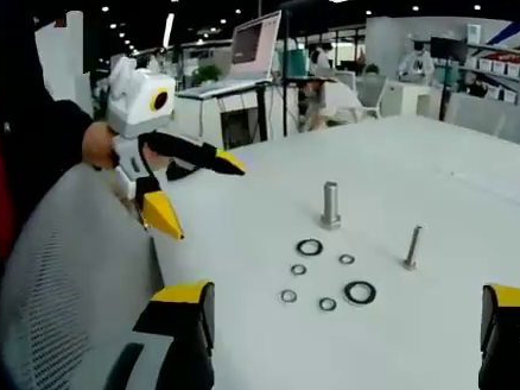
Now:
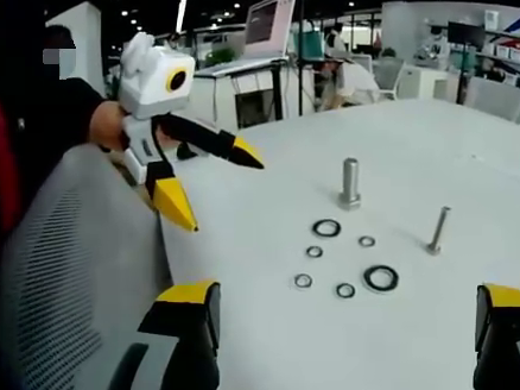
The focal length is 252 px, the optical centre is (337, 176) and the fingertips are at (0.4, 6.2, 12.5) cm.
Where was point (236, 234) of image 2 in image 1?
[224, 251]
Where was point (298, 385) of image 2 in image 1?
out of view
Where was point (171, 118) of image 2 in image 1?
[157, 135]
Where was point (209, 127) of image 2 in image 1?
[193, 141]
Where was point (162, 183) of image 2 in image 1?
[149, 196]
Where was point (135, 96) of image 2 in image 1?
[122, 117]
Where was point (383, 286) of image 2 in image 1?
[362, 300]
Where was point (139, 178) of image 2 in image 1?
[129, 194]
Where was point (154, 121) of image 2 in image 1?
[141, 139]
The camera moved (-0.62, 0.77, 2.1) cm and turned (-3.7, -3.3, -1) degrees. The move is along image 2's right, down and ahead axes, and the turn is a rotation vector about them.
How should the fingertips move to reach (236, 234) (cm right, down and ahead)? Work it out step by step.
Match in image 1: (224, 251)
Lens distortion: too large to triangulate
Depth by eye ≈ 28.1 cm
Right of the camera ≈ -12.2 cm
Down from the camera ≈ 7.0 cm
From the fingertips = (right, down, depth) - fingertips = (-12.2, 7.0, 28.1) - (0.4, 6.2, 12.5) = (-12.6, 0.8, 15.6) cm
Would closing now pinch that exact spot? no
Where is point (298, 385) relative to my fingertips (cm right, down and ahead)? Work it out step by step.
Match in image 1: out of view, so can't triangulate
Depth by eye ≈ 13.6 cm
Right of the camera ≈ -2.9 cm
Down from the camera ≈ 15.3 cm
From the fingertips = (right, down, depth) - fingertips = (-2.9, 15.3, 13.6) - (0.4, 6.2, 12.5) = (-3.3, 9.1, 1.1) cm
Would closing now pinch that exact spot? no
